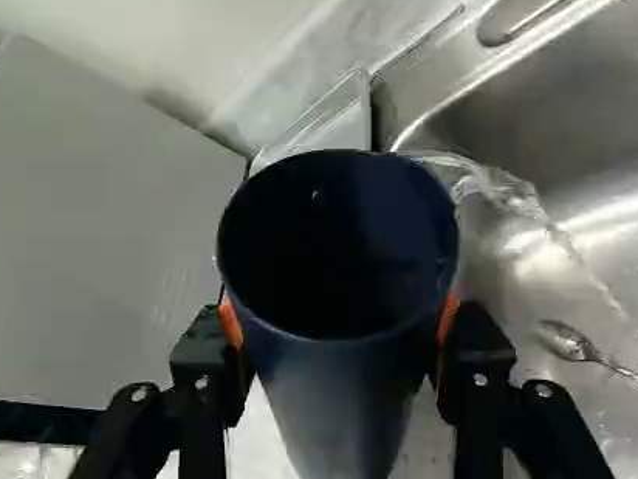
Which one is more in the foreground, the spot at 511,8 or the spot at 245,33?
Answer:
The spot at 511,8
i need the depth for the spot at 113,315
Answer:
Roughly 37.3 cm
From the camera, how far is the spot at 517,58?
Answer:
Roughly 28.6 cm
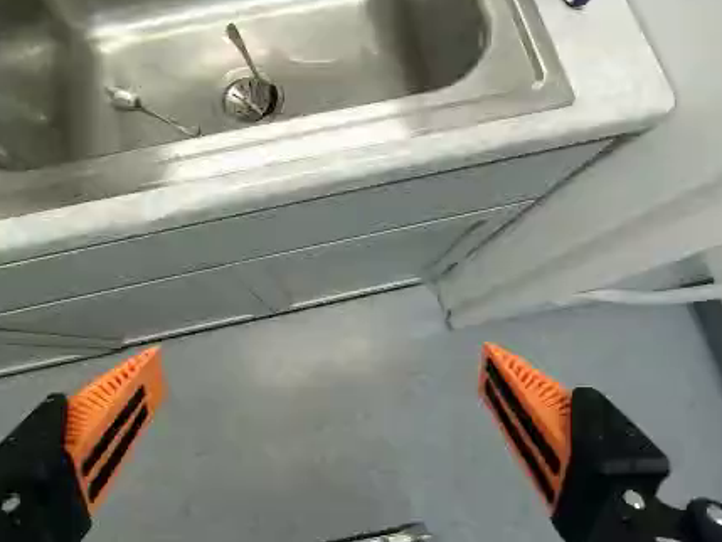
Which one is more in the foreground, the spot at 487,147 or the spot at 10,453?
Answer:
The spot at 10,453
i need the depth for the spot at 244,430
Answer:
Roughly 111.4 cm
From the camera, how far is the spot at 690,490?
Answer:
Roughly 120.7 cm
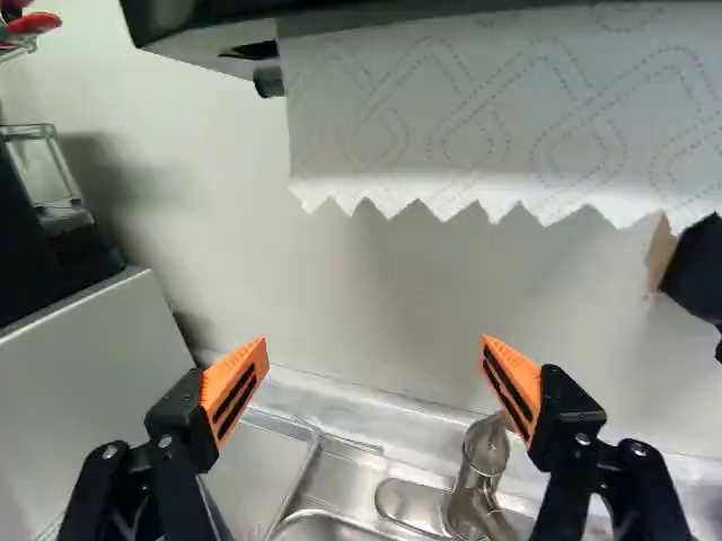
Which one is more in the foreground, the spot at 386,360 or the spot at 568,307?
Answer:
The spot at 568,307
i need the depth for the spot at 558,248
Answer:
Roughly 28.2 cm
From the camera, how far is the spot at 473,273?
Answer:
Roughly 32.3 cm
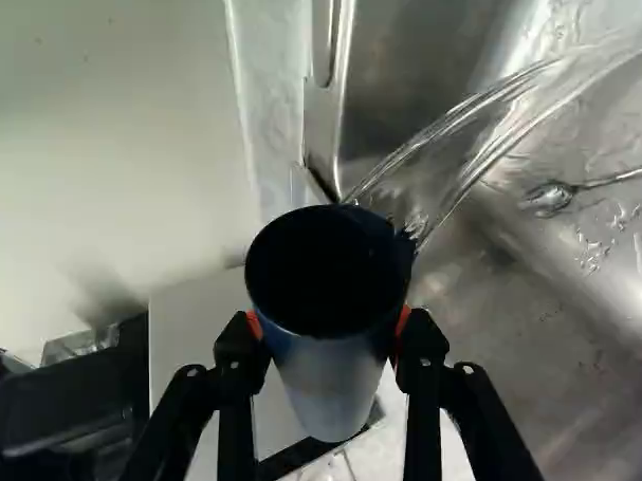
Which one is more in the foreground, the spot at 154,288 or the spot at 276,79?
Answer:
The spot at 276,79
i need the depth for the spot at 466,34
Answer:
Roughly 28.7 cm
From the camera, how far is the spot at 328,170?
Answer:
Roughly 37.8 cm
